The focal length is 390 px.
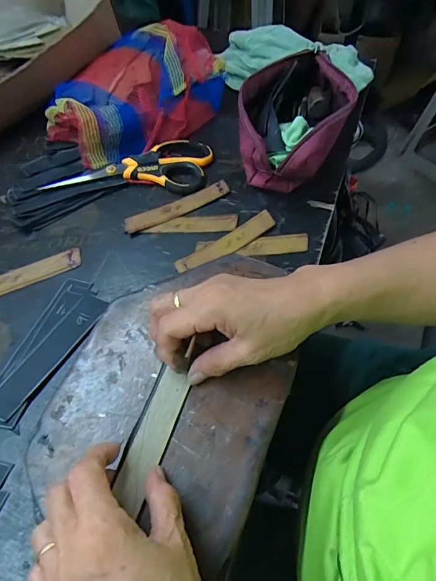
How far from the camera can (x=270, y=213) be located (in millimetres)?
439

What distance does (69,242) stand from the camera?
1.392 ft

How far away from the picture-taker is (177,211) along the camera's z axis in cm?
43.8

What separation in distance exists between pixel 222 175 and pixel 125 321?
0.229 metres

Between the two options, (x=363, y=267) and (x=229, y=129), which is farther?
(x=229, y=129)

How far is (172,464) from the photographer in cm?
28.6

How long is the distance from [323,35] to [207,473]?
1835 mm

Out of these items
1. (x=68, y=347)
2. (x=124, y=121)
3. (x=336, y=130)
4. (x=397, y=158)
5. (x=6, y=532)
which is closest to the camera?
(x=6, y=532)

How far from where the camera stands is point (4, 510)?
287 millimetres

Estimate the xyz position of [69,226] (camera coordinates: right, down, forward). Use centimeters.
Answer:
(-16.7, -7.1, 43.5)

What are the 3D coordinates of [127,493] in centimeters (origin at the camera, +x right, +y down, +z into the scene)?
(-6.2, 13.8, 26.5)

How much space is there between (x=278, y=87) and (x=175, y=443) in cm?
40.3

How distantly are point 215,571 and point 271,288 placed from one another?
7.46 inches

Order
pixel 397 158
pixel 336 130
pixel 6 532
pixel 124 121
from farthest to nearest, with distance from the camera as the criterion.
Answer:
pixel 397 158 → pixel 124 121 → pixel 336 130 → pixel 6 532

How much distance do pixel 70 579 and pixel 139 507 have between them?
64mm

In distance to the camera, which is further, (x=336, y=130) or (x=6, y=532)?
(x=336, y=130)

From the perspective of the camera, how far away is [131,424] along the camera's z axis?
0.986 ft

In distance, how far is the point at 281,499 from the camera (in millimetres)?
455

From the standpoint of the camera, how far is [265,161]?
16.65 inches

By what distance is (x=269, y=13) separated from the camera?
6.105 ft

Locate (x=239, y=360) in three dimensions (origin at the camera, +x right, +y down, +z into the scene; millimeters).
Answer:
(16, 52, 286)

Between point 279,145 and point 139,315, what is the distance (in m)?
0.249
